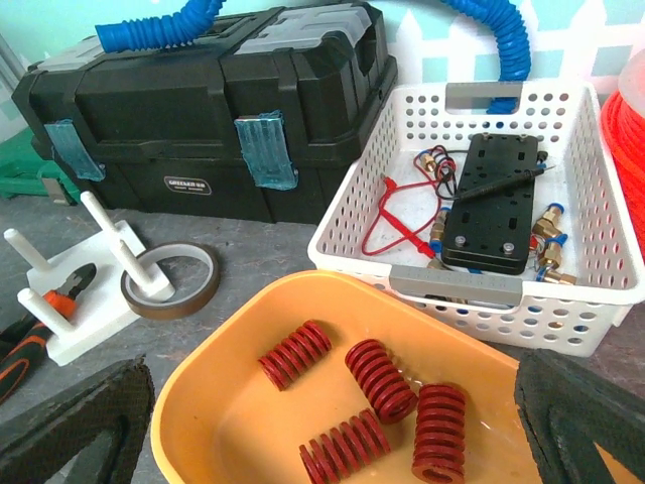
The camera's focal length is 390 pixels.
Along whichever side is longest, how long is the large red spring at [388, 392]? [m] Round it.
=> 0.06
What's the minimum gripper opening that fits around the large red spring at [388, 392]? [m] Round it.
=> 0.03
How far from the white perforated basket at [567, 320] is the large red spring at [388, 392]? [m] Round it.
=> 0.12
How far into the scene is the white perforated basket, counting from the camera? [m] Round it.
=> 0.24
